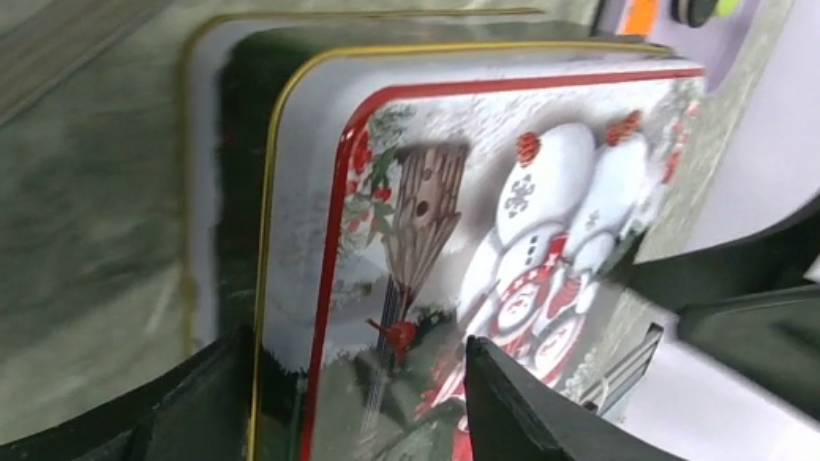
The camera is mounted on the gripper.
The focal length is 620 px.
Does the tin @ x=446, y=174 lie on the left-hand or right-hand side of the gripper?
right

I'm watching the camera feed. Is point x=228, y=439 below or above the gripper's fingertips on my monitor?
below

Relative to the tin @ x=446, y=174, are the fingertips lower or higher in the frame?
lower

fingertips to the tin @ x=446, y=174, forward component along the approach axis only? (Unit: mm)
13

